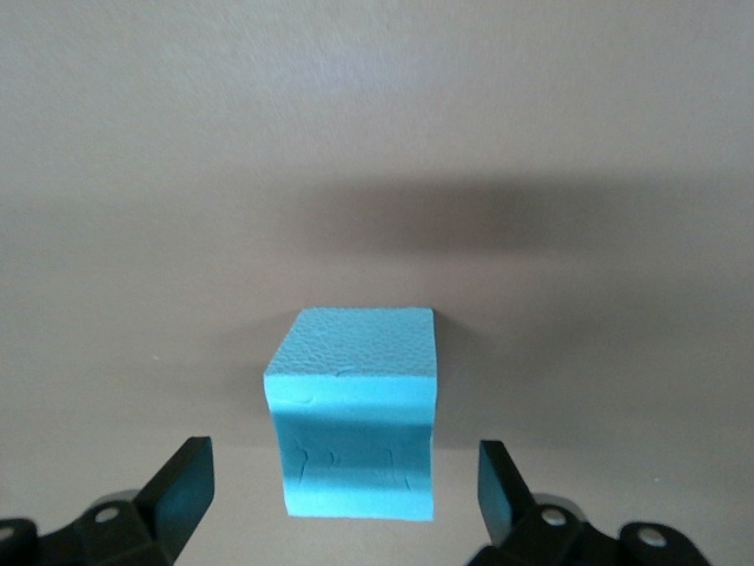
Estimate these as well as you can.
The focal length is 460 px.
| the block measured length | 8.6 cm |
| the block grasp width | 5.9 cm |
| range to the block | 16.1 cm |
